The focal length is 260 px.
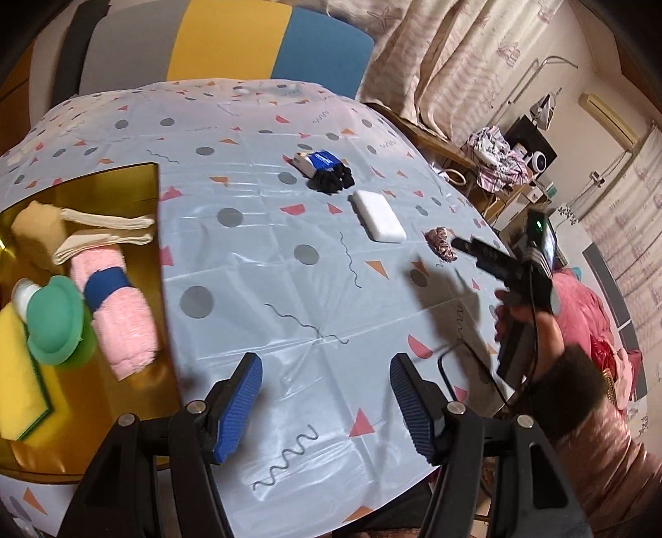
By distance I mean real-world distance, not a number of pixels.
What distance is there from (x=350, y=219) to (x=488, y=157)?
61.98 inches

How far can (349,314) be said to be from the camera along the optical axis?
266 millimetres

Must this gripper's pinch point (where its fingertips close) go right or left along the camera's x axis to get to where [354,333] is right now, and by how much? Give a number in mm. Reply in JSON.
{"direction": "right", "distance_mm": 30}

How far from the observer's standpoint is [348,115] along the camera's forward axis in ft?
1.809

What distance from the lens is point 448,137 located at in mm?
1191

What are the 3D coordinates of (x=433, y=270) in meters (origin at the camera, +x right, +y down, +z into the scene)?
(0.171, -0.029, 0.377)

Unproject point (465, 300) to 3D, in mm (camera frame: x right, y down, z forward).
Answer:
(229, 18, 371)

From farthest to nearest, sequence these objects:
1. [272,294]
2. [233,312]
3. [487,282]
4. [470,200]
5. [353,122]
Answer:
1. [470,200]
2. [353,122]
3. [487,282]
4. [272,294]
5. [233,312]

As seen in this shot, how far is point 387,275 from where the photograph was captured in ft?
1.074

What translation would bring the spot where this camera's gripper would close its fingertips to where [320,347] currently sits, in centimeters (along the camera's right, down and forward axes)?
(-0.4, 1.9, 9.9)

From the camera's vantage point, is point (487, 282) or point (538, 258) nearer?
point (538, 258)

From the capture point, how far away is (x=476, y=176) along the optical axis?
1.441 meters

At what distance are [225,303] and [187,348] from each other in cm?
5.5

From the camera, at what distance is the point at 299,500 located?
144mm

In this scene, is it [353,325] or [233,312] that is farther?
[353,325]

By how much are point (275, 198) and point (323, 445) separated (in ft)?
0.975

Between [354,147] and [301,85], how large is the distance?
380 mm

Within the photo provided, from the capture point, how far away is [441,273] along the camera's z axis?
1.257 ft

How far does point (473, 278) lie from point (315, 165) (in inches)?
13.78

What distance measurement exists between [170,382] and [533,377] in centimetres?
37.2

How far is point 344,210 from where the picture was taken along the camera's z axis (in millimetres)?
370

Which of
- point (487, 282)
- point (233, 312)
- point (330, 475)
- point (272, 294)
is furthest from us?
point (487, 282)

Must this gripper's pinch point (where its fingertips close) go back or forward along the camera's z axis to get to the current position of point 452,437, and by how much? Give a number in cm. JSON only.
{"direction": "back", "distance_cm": 6.8}

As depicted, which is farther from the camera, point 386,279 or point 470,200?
point 470,200

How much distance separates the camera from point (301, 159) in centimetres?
37.2

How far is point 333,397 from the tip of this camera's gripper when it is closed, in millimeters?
96

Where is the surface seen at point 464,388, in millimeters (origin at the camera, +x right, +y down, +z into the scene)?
(176, 125, 268)
